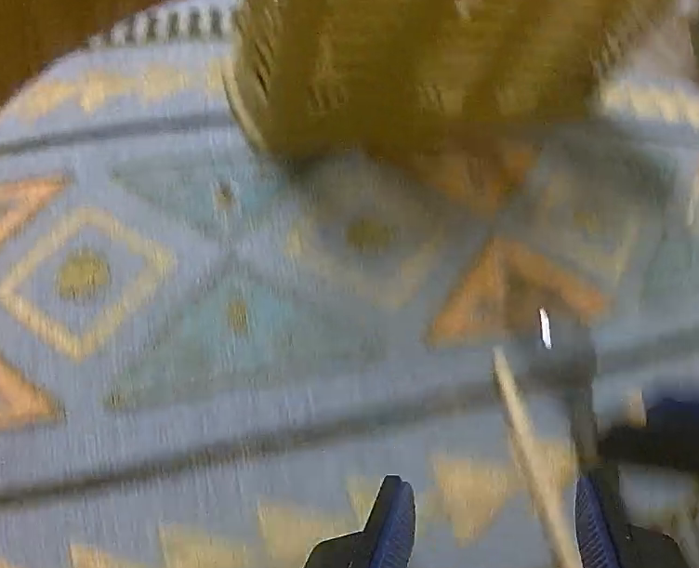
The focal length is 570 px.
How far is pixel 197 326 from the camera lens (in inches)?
6.83

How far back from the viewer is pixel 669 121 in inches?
12.40

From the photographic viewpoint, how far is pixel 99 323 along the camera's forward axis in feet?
0.55

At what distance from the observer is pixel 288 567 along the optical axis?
139mm

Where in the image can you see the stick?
[565,553]

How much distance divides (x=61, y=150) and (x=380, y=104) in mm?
127

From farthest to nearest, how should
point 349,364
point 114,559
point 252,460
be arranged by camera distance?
point 349,364 → point 252,460 → point 114,559

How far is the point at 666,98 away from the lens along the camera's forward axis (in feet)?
1.08

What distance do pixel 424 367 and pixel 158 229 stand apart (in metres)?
0.10

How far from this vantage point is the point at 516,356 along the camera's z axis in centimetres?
19.0

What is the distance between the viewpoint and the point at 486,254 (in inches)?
8.40

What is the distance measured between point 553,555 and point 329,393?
3.33 inches

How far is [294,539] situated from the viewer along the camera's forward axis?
5.67 inches

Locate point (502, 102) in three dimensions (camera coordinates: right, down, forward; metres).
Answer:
(0.064, -0.082, 0.238)

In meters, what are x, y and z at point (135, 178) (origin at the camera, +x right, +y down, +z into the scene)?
(-0.081, -0.040, 0.200)

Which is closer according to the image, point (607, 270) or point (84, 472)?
point (84, 472)

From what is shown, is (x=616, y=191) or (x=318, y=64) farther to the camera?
(x=616, y=191)

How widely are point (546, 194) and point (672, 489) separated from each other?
13.7cm
